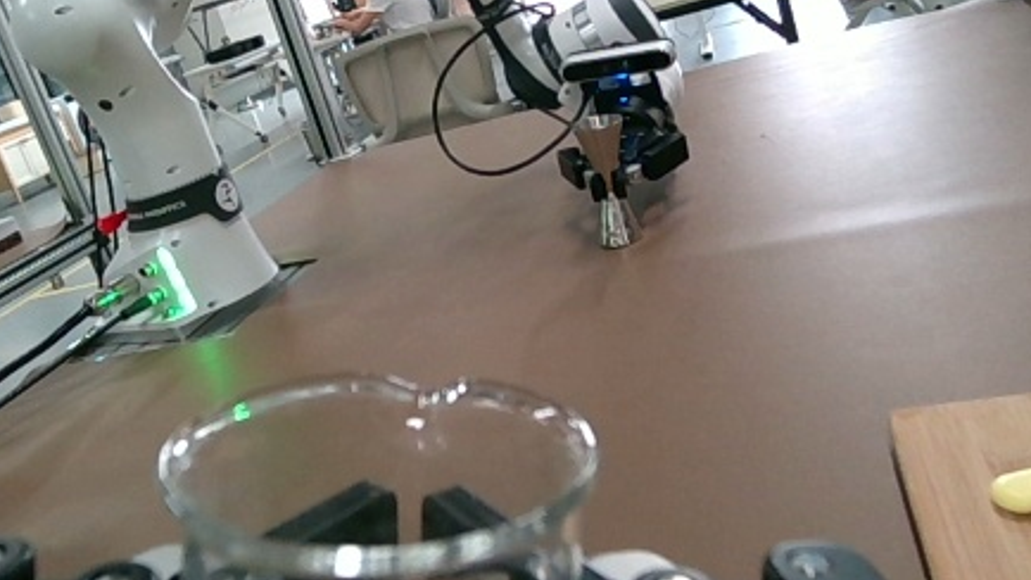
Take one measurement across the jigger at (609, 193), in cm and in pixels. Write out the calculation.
True size ~ 12.5 cm
Edge pixels: (596, 114), (619, 247)
Size in pixels = sqrt((619 - 596)**2 + (247 - 114)**2) = 135 px
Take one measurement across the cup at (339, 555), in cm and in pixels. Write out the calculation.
True size ~ 4.6 cm
Edge pixels: (186, 555), (580, 555)
Size in pixels = 580 - 186 = 394 px
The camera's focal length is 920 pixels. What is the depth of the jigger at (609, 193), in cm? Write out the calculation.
Depth = focal length * true size / size in pixels = 920 * 12.5 / 135 = 85.2 cm
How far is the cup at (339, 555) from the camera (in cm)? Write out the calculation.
Depth = focal length * true size / size in pixels = 920 * 4.6 / 394 = 10.7 cm
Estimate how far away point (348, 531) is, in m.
0.129
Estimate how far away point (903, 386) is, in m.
0.513
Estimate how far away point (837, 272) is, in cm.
66.9
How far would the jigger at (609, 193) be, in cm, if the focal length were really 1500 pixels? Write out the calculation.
Depth = focal length * true size / size in pixels = 1500 * 12.5 / 135 = 138.9 cm
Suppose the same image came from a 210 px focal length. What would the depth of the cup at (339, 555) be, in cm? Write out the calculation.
Depth = focal length * true size / size in pixels = 210 * 4.6 / 394 = 2.5 cm
